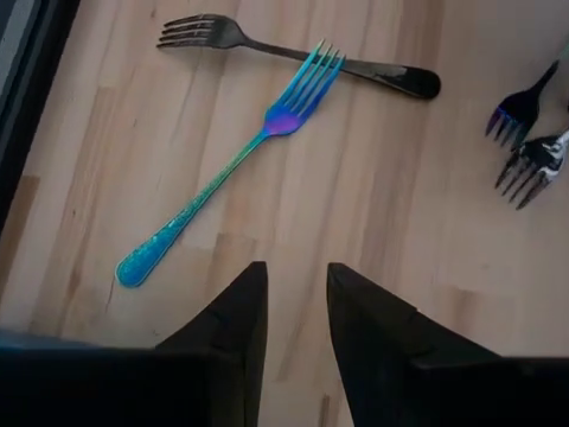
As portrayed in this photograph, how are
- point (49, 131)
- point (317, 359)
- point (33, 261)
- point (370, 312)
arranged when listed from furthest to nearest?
point (49, 131) > point (33, 261) > point (317, 359) > point (370, 312)

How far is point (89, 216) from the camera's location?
0.261m

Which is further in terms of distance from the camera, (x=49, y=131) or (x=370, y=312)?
(x=49, y=131)

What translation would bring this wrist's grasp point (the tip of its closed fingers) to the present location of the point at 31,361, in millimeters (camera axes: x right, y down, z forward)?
(-29, -7, -76)

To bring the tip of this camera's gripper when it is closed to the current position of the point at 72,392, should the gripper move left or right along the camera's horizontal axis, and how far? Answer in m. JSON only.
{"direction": "left", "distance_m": 0.026}

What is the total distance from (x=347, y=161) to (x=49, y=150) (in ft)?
0.707

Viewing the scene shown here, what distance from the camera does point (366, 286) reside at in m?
0.090

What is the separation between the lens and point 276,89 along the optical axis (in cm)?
26.9

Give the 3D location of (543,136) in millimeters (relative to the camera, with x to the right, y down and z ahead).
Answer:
(163, -48, 246)

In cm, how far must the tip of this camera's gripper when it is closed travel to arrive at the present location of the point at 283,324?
13.5

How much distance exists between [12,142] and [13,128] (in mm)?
10

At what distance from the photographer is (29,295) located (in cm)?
25.2

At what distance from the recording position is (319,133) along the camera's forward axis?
259 millimetres

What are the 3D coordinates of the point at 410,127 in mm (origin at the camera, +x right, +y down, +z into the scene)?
(83, -56, 255)

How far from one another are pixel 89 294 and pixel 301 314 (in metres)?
0.141

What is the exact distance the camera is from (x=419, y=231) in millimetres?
241

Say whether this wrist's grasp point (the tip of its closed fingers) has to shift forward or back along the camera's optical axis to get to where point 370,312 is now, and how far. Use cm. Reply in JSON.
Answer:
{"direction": "back", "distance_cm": 3.4}

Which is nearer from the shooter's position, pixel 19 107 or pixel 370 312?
pixel 370 312

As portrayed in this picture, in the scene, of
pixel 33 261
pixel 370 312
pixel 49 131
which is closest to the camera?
pixel 370 312

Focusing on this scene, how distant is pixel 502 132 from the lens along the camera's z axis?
0.249 m

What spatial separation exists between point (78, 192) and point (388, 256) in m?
0.215

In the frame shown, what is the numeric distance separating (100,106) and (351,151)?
0.609ft

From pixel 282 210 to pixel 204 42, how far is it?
0.434 ft

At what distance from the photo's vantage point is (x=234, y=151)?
0.860 feet

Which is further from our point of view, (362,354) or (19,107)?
(19,107)

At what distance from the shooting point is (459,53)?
262mm

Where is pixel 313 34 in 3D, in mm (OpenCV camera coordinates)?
(20, -127, 275)
